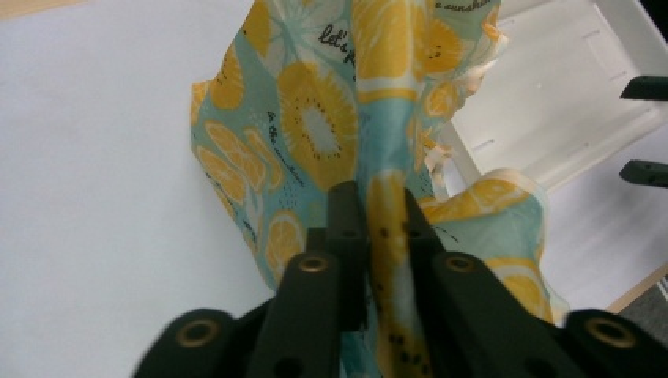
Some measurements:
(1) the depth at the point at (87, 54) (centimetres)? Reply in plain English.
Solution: 30 centimeters or so.
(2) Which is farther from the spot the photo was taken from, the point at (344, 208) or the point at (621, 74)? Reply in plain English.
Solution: The point at (621, 74) lies farther out.
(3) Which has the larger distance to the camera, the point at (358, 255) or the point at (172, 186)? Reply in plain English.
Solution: The point at (172, 186) is more distant.
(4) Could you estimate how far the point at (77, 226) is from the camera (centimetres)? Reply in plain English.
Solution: About 28 centimeters from the camera.
